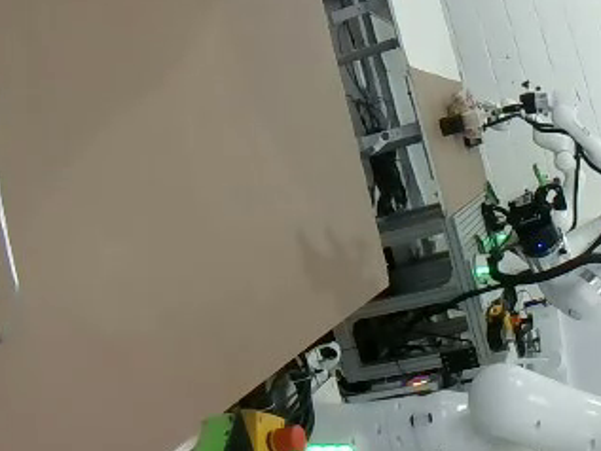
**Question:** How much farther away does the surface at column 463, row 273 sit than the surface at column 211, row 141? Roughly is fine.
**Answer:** 1750 mm

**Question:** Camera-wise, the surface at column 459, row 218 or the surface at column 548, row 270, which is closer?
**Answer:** The surface at column 548, row 270

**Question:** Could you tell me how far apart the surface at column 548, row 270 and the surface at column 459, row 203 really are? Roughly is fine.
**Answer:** 1503 mm

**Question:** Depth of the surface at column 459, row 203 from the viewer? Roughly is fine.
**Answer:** 2611 mm

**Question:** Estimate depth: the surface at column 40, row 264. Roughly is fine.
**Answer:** 509 mm

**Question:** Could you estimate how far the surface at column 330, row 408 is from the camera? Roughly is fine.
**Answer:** 1096 mm

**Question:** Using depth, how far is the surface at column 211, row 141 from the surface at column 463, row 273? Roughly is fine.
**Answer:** 1910 mm

